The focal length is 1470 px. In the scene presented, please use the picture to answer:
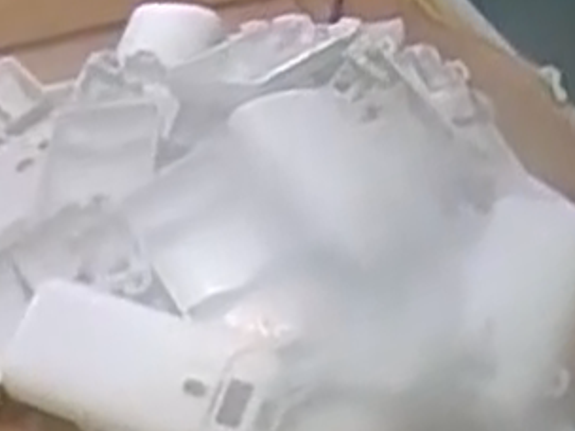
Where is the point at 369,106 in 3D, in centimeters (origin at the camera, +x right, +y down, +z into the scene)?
(3.2, -4.3, 58.7)

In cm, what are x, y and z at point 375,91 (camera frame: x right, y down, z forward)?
(3.5, -4.9, 59.1)

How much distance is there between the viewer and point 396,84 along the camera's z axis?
1.941ft

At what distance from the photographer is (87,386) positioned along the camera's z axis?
1.543ft

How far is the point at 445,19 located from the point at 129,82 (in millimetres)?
148

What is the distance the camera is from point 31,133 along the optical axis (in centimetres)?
57.9

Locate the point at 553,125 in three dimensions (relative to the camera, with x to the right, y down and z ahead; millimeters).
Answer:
(105, -36, 599)

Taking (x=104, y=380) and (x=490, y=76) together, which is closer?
(x=104, y=380)

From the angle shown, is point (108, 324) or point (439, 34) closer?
point (108, 324)

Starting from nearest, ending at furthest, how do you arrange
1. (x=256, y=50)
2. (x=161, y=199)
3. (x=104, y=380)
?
(x=104, y=380)
(x=161, y=199)
(x=256, y=50)

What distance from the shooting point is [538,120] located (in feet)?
1.999

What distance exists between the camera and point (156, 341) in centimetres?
47.3

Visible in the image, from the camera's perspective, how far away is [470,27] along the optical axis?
65.4cm

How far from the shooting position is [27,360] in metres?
0.482

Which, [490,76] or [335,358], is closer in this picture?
[335,358]

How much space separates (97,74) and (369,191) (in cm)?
13.8

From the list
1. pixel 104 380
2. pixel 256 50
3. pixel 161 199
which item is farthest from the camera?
pixel 256 50

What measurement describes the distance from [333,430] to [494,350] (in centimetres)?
6.1

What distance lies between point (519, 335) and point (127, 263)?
13.3cm

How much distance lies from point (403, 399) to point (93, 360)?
10.2 cm

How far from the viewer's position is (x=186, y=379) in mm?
466

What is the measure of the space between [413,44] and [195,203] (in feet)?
0.629

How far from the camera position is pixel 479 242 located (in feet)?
1.724
